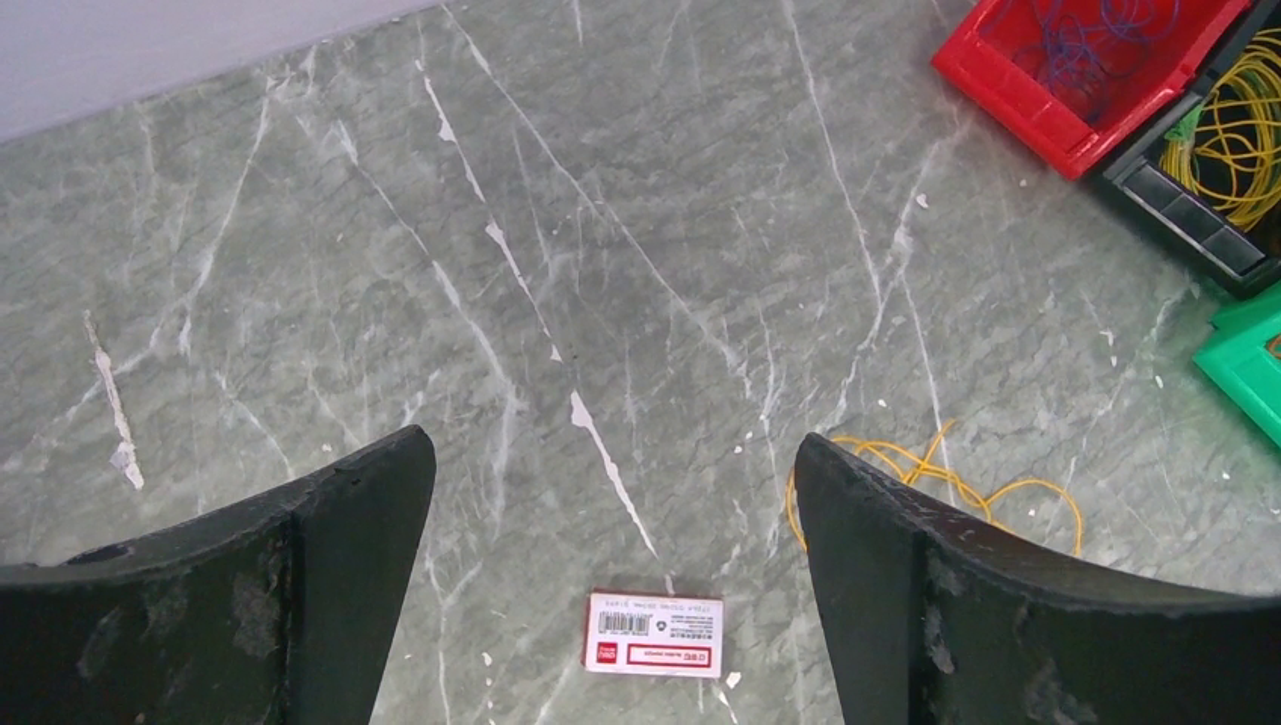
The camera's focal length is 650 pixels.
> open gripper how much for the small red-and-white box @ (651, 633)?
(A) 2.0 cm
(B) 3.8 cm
B
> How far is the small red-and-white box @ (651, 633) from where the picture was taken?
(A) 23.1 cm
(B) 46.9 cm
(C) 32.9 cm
C
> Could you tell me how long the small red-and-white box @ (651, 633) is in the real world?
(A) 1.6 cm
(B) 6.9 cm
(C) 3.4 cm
B
